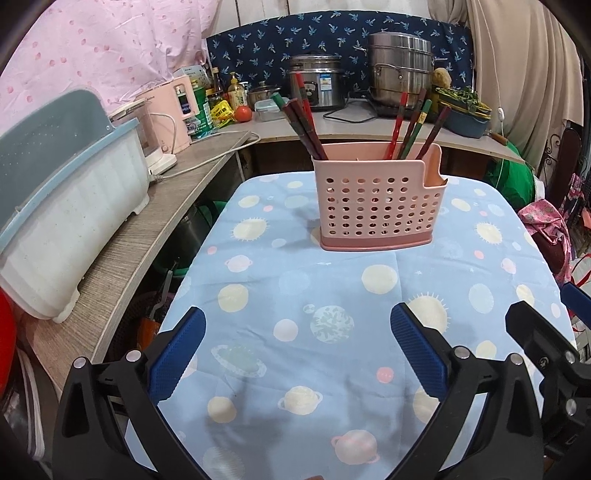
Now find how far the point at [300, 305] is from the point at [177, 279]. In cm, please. Estimated: 43.0cm.
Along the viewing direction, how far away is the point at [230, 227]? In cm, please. Around 41.6cm.
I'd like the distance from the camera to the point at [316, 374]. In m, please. The point at [316, 374] sits about 0.216m away.
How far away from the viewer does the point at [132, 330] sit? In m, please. Its depth is about 0.487m.
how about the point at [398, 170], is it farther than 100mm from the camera yes
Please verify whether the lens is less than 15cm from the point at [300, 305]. no
